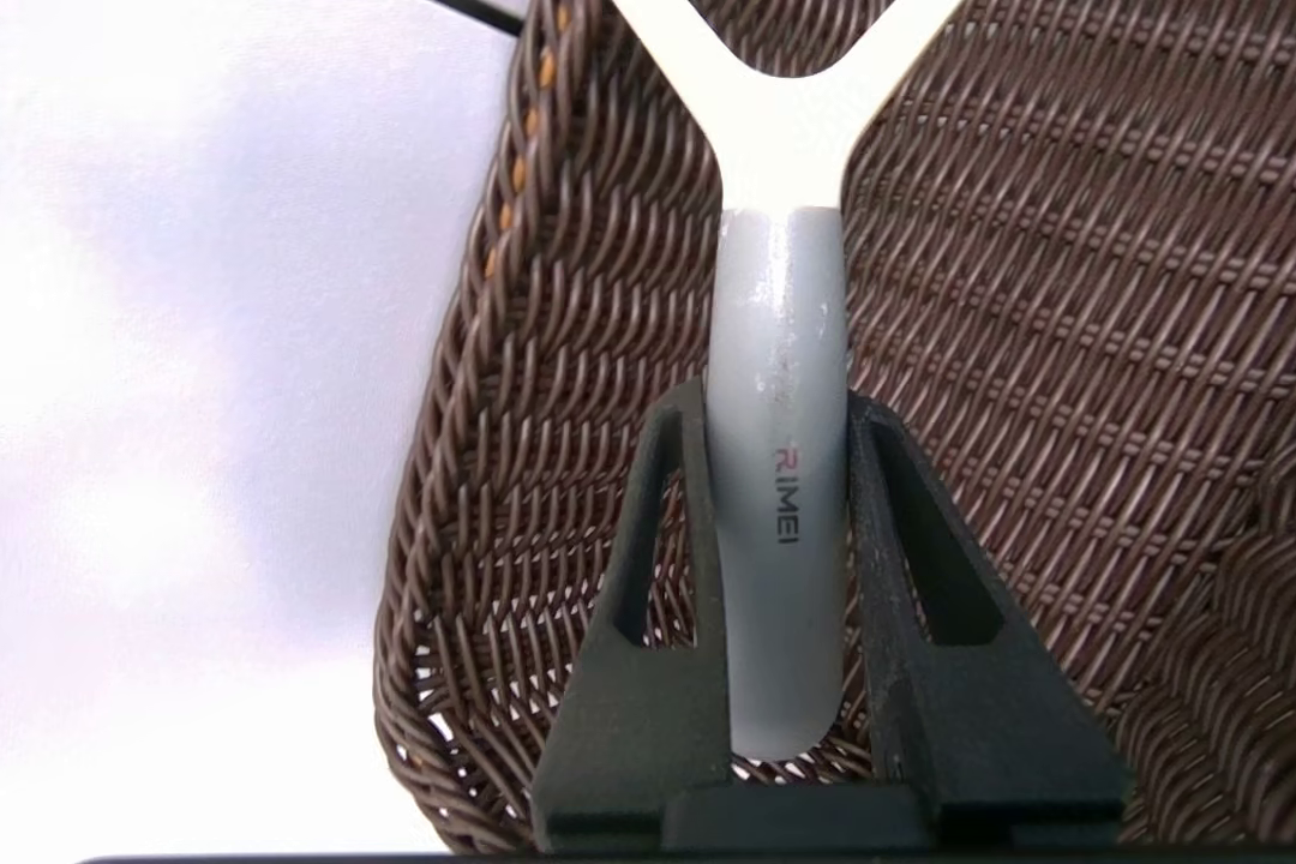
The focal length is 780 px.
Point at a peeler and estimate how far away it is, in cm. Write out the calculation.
Position in the image: (781, 324)
Edges: (786, 78), (786, 757)
Apparent size = 757 - 78 = 679 px
True size: about 12.4 cm
Depth = focal length * true size / apparent size = 780 * 12.4 / 679 = 14.2 cm
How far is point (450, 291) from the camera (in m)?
0.18
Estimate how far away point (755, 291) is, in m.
0.13
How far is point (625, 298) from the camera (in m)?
0.19
